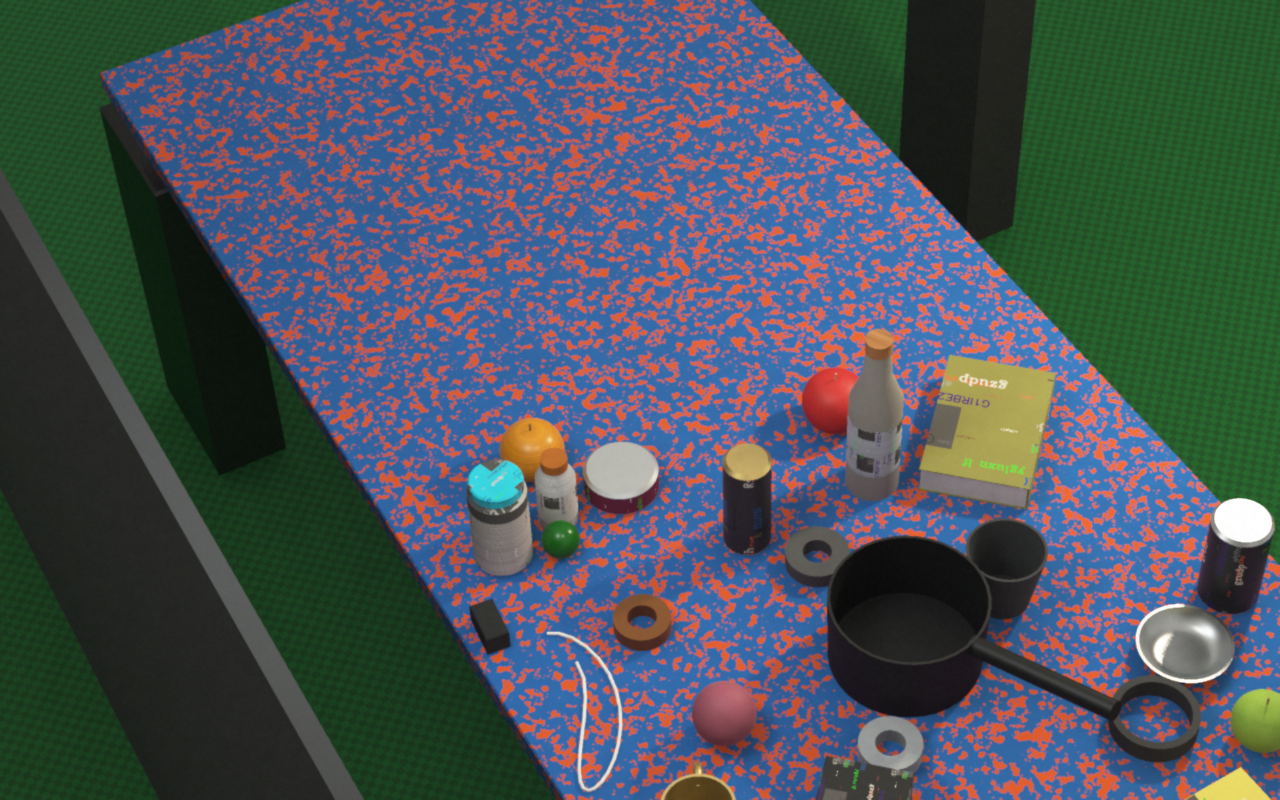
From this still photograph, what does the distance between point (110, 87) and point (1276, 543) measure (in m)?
1.76

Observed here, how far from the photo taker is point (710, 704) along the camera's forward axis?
2655 mm

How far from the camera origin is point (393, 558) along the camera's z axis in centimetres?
377.2

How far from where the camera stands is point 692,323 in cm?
310.8

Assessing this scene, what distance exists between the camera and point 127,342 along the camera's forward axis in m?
4.08

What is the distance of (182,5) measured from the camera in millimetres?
4645

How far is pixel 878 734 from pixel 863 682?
5.6cm

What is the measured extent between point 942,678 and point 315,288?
961 millimetres

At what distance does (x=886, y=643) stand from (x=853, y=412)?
0.25m

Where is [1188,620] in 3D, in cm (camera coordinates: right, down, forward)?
(58.5, 23.5, 277.3)

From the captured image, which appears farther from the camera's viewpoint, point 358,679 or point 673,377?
point 358,679

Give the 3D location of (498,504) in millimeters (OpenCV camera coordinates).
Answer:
(-150, 111, 2764)

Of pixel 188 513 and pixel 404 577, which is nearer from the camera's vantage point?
pixel 188 513

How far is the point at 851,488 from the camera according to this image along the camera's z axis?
9.564 ft

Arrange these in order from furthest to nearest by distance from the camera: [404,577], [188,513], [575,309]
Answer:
1. [404,577]
2. [575,309]
3. [188,513]

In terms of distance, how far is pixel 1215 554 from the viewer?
273.3cm

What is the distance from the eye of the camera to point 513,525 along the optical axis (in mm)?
2794
